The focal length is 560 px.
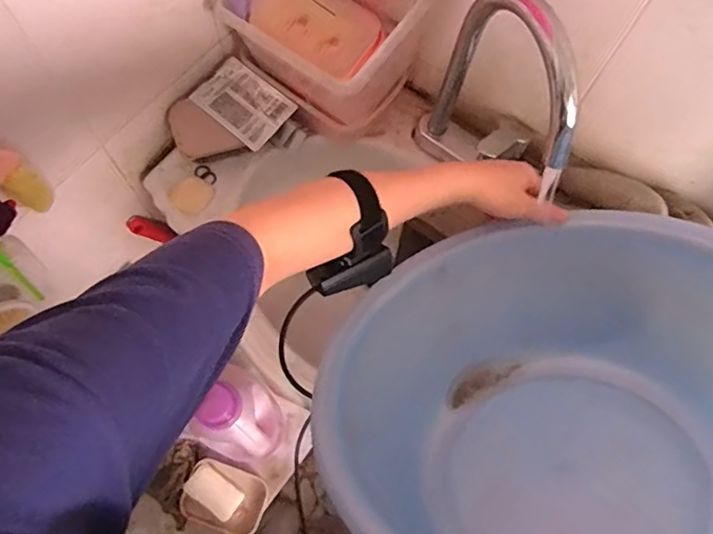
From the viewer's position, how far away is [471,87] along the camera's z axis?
65.9cm

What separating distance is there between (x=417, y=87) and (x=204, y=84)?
0.905 ft

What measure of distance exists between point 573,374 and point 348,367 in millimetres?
236

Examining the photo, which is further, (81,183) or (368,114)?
(368,114)

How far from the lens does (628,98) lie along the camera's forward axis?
559 mm

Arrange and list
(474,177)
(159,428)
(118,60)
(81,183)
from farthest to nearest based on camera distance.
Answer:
(81,183), (118,60), (474,177), (159,428)

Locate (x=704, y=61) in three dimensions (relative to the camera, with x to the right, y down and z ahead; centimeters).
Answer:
(29.4, -17.4, 48.3)

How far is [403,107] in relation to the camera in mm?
756

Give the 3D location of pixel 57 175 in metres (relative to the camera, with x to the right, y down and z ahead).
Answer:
(-0.323, -0.099, 0.596)

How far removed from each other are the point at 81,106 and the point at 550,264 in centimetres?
50.4

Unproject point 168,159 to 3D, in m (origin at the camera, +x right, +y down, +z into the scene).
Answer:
(-0.239, -0.136, 0.705)

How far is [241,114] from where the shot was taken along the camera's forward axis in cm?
68.3

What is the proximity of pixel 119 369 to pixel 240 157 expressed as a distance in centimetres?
50.0

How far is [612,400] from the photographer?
21.97 inches

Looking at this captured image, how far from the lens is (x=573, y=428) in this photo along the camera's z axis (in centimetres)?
57.3

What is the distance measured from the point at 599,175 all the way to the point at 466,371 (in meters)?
0.254

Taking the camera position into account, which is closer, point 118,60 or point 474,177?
point 474,177

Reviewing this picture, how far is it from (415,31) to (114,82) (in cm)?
34.0

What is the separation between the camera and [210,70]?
0.694 metres

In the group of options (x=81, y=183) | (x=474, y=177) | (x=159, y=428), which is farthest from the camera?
(x=81, y=183)

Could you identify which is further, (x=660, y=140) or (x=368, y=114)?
(x=368, y=114)

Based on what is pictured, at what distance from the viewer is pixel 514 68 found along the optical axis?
2.041 feet

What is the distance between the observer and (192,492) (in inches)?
36.12
